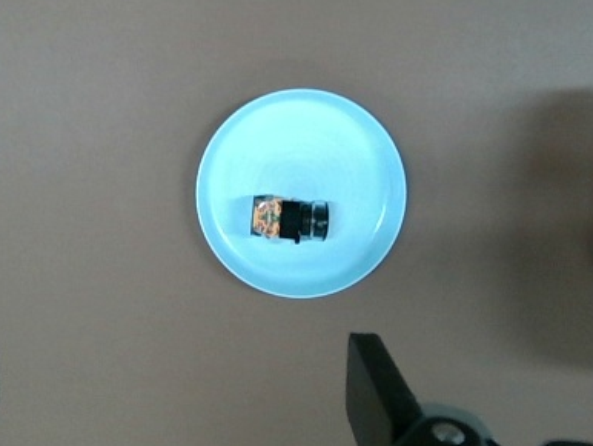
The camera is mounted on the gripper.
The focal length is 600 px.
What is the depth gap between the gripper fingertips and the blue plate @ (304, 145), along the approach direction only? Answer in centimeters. 38.0 centimeters
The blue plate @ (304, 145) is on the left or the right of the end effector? right
